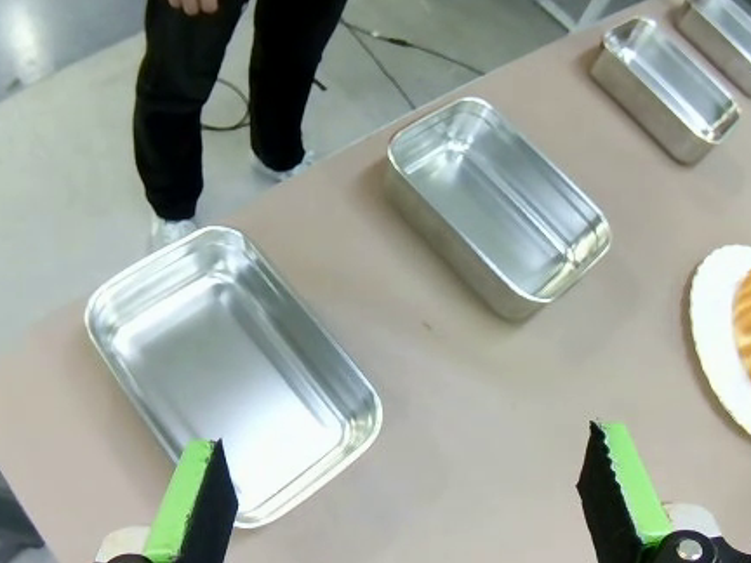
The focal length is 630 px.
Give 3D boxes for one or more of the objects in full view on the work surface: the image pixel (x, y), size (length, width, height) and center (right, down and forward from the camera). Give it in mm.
rectangular metal tray: [204, 337], [188, 126, 47], [-96, 63, 412] mm
rectangular metal tray: [501, 214], [188, 140, 53], [98, -62, 526] mm

